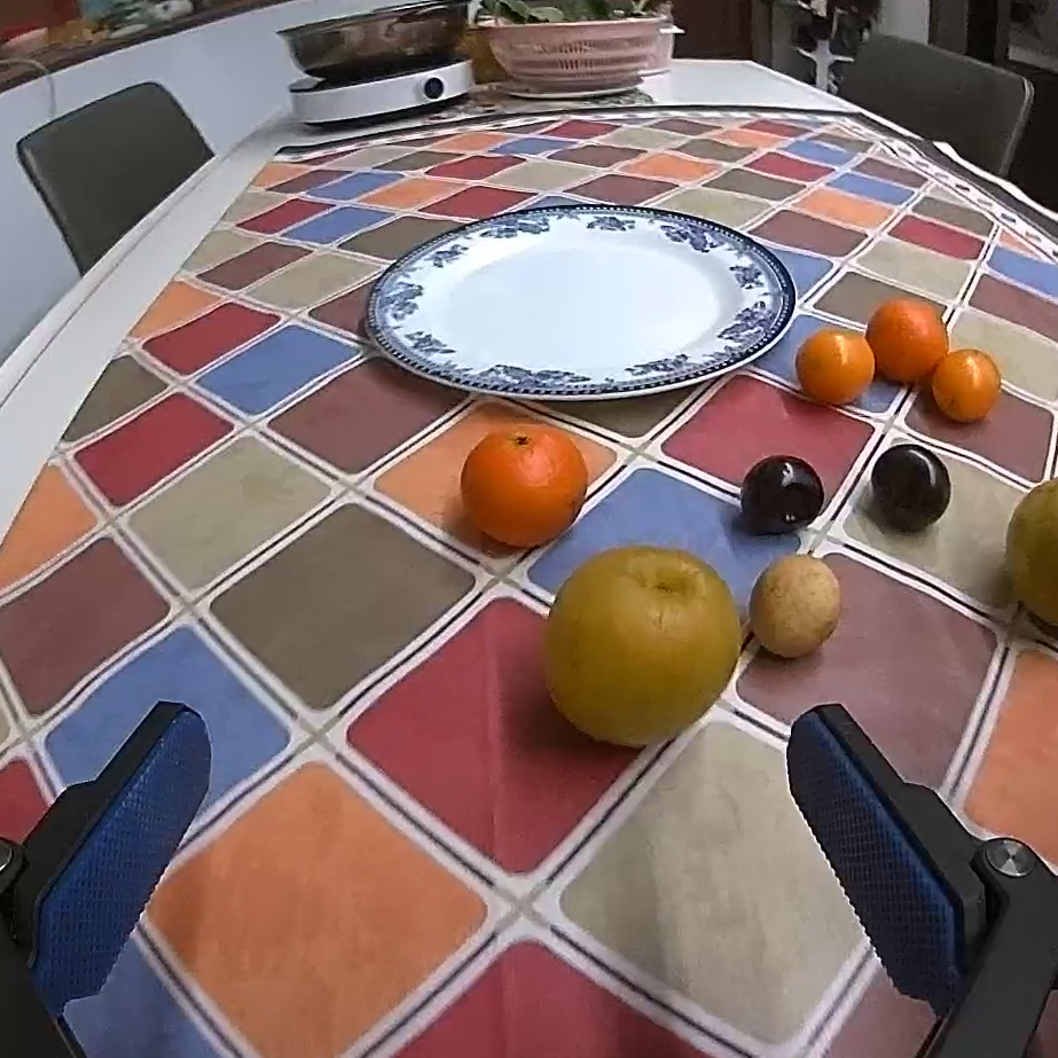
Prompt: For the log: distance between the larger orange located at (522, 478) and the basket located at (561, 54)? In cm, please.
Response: 72.4 cm

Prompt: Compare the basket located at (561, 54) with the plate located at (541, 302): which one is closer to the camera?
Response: the plate

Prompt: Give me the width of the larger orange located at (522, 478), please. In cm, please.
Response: 4.0 cm

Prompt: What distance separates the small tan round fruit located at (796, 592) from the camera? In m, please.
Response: 0.176 m

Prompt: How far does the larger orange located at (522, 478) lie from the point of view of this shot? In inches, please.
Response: 8.4 in

